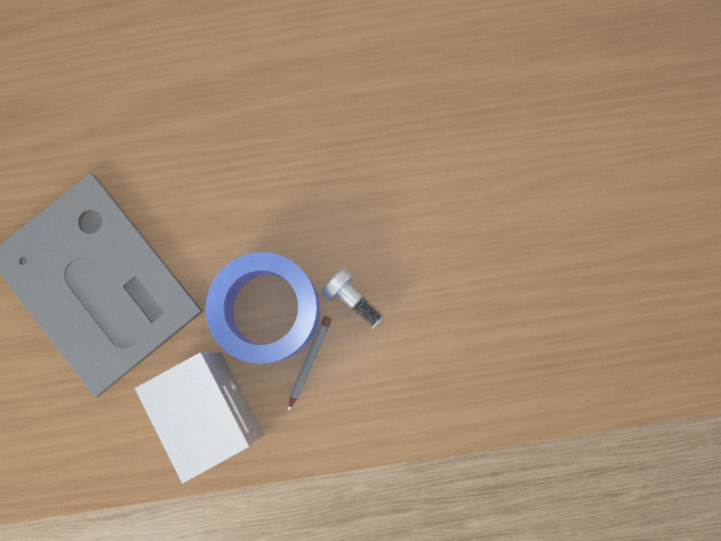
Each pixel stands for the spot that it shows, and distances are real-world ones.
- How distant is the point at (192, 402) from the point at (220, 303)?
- Roughly 10.6 centimeters
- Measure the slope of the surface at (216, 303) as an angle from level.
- Roughly 0 degrees
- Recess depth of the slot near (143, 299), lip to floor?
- Roughly 0.6 centimeters
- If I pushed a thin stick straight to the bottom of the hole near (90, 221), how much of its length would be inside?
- Roughly 0.9 centimeters
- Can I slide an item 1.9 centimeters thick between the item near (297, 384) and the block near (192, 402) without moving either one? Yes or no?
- Yes
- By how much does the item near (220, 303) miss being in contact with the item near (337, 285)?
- Roughly 0.5 centimeters
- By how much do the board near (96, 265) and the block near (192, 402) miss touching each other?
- Roughly 3.4 centimeters
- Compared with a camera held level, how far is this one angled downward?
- Roughly 83 degrees
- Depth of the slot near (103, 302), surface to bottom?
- Roughly 0.3 centimeters
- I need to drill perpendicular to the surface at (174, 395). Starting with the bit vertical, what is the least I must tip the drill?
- Roughly 0 degrees
